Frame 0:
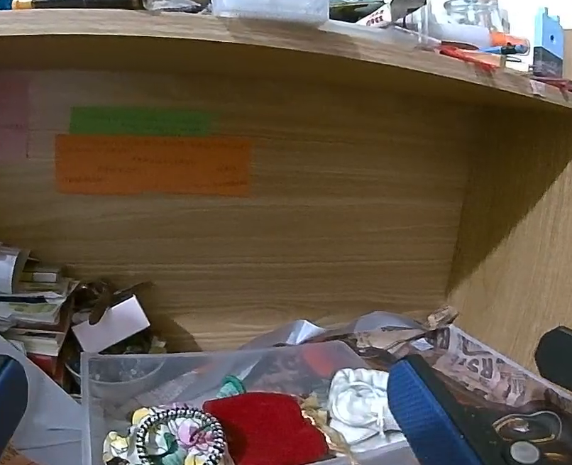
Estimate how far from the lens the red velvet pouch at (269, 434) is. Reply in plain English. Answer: Seen from the camera, the red velvet pouch at (269, 434) lies at a depth of 11.2 inches.
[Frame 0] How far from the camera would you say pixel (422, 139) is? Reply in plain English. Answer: Pixel (422, 139) sits 21.0 inches from the camera.
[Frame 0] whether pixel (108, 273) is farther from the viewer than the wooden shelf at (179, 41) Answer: yes
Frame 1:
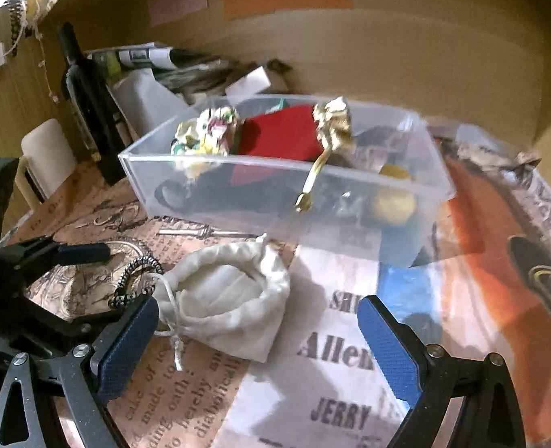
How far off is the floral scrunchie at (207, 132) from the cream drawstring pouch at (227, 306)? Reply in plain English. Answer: The real-world distance between the cream drawstring pouch at (227, 306) and the floral scrunchie at (207, 132) is approximately 5.2 inches.
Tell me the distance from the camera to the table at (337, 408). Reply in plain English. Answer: The table at (337, 408) appears at a camera distance of 3.9 inches.
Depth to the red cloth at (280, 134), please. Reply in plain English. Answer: The estimated depth of the red cloth at (280, 134) from the camera is 7.0 inches.
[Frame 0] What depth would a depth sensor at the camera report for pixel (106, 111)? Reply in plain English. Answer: Pixel (106, 111) has a depth from the camera of 15.6 inches.
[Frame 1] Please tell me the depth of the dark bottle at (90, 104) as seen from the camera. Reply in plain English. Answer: In camera coordinates, the dark bottle at (90, 104) has a depth of 9.9 inches.
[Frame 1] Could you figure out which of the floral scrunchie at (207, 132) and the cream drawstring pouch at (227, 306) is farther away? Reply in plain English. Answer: Between the floral scrunchie at (207, 132) and the cream drawstring pouch at (227, 306), the more distant from the lens is the floral scrunchie.
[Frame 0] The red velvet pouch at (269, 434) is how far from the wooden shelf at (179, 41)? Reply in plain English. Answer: The estimated distance from the red velvet pouch at (269, 434) to the wooden shelf at (179, 41) is 10.3 inches.
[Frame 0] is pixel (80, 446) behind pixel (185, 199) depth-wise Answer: no
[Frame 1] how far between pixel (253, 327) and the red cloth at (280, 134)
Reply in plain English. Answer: A straight line from pixel (253, 327) to the red cloth at (280, 134) would be 5.2 inches long.
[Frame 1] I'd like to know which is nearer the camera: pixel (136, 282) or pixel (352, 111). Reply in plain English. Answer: Checking pixel (136, 282) against pixel (352, 111), the one with less depth is pixel (136, 282).
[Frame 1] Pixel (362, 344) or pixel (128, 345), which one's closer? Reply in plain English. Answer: Between pixel (128, 345) and pixel (362, 344), the one closer to the camera is pixel (128, 345).
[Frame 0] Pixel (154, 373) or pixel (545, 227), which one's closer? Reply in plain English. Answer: When pixel (545, 227) and pixel (154, 373) are compared by distance to the camera, the closer is pixel (154, 373).
